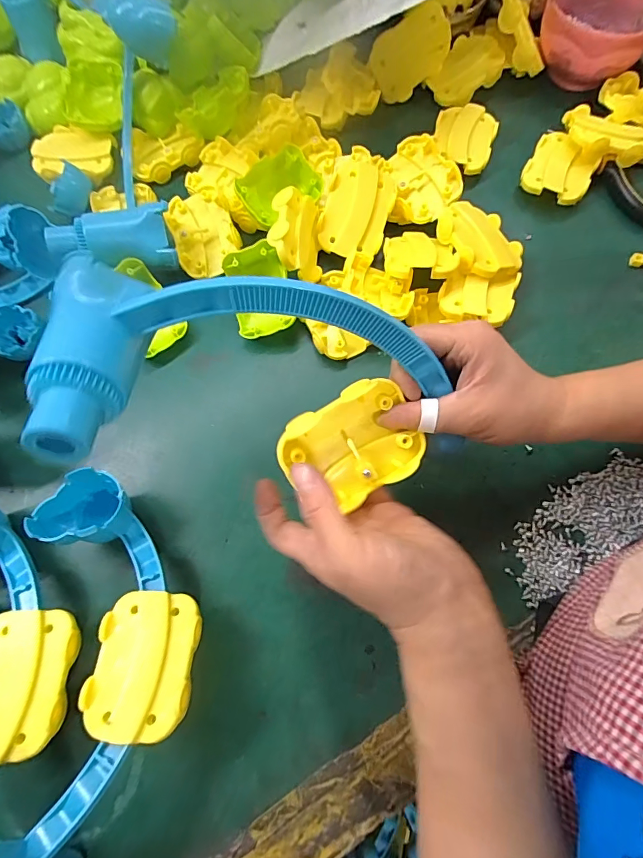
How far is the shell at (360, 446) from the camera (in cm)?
25.8
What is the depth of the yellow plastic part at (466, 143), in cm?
44.9
